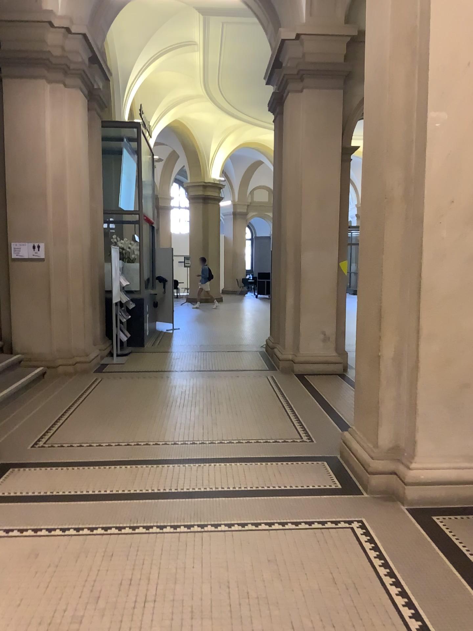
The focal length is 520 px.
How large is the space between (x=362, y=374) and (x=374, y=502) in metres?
0.97

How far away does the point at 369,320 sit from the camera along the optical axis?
3.80 metres

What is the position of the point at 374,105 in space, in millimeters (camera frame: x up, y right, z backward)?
(1420, 975, -3676)

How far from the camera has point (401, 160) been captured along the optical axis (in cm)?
343

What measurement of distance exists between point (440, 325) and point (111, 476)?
252 centimetres

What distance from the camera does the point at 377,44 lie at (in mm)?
3646

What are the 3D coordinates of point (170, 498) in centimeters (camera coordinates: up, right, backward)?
(-125, -43, -345)

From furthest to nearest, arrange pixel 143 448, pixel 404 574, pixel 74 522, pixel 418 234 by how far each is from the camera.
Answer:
pixel 143 448 → pixel 418 234 → pixel 74 522 → pixel 404 574

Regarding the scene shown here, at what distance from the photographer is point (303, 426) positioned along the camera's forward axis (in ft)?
16.0

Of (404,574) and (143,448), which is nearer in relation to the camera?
(404,574)

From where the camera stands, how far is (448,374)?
11.0 feet

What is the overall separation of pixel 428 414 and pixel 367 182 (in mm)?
1657

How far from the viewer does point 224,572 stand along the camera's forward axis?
2.64m

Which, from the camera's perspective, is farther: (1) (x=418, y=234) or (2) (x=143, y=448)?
(2) (x=143, y=448)

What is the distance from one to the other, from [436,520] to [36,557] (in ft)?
7.59

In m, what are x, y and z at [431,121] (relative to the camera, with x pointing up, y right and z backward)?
(1.18, 1.23, -3.30)

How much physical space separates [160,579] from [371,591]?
1.02 m

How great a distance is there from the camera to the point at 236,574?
2619mm

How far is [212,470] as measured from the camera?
3.90 meters

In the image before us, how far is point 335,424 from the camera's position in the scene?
4.84 metres

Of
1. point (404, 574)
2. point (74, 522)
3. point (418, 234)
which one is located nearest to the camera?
point (404, 574)

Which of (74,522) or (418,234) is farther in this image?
(418,234)

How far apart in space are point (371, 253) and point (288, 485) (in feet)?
5.63
